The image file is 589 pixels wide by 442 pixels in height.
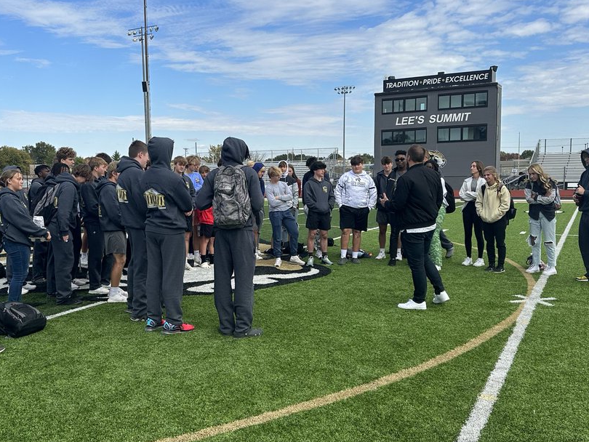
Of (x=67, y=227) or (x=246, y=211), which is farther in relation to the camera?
(x=67, y=227)

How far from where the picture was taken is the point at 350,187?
10.2 m

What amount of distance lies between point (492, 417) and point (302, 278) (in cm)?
528

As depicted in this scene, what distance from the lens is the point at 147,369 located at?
466cm

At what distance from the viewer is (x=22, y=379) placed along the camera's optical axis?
4414mm

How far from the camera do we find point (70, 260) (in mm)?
7171

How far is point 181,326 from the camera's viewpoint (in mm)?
5865

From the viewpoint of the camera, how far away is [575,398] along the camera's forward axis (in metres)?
4.21

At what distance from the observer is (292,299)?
24.6 feet

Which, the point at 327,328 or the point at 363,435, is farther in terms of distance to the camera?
the point at 327,328

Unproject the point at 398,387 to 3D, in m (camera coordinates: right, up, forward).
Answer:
(0.85, -1.38, 4.35)

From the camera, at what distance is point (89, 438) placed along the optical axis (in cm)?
342

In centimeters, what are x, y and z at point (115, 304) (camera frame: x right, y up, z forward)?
(-255, -118, 717)

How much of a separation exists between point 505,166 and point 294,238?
53715 millimetres

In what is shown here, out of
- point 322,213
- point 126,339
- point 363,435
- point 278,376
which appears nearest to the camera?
point 363,435

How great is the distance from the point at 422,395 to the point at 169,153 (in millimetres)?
3640

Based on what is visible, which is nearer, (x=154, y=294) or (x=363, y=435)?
(x=363, y=435)

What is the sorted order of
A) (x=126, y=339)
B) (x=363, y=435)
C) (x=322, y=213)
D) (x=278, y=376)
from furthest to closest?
(x=322, y=213)
(x=126, y=339)
(x=278, y=376)
(x=363, y=435)

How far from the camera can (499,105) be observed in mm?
46067

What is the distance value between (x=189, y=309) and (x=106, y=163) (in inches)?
128

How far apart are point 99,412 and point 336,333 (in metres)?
2.81

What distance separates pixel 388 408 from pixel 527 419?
3.19ft

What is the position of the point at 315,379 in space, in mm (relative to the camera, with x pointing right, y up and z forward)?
(176, -1380, 4509)
